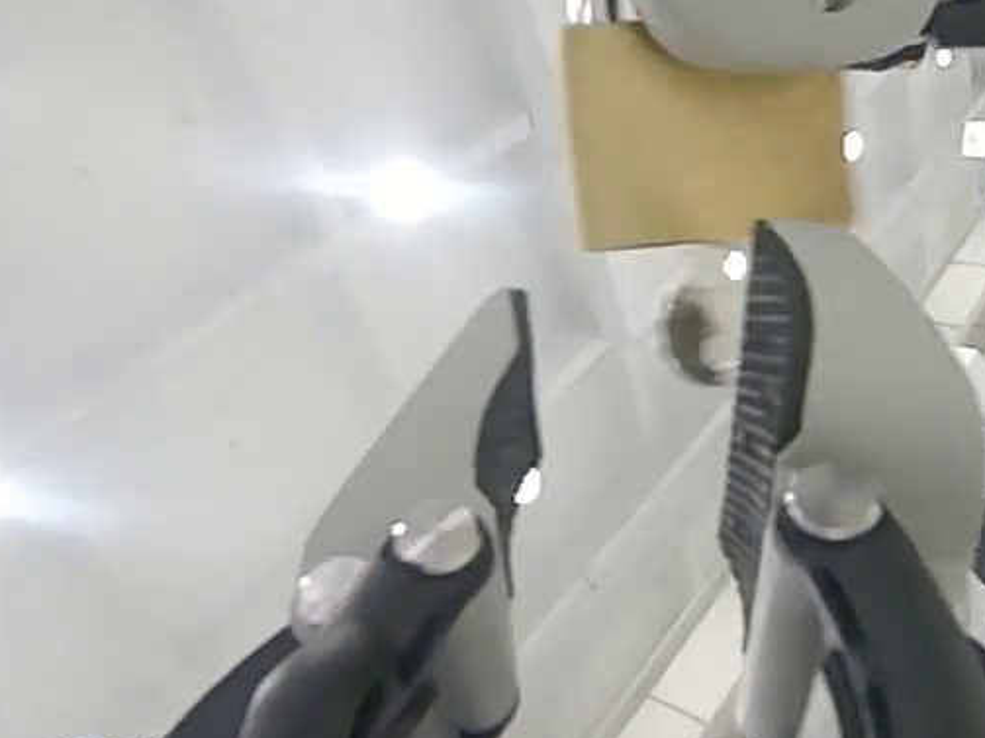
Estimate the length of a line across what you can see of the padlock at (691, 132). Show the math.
Physical size: about 4.0 cm
Edges: (565, 139), (845, 125)
Apparent size = sqrt((845 - 565)^2 + (139 - 125)^2) = 280 px
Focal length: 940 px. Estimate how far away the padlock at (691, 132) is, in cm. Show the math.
Distance = focal length * physical size / apparent size = 940 * 4.0 / 280 = 13.4 cm
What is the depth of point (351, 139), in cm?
343.6
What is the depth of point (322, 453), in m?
3.528
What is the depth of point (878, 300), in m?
0.106
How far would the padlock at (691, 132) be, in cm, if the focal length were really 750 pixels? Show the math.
Distance = focal length * physical size / apparent size = 750 * 4.0 / 280 = 10.7 cm
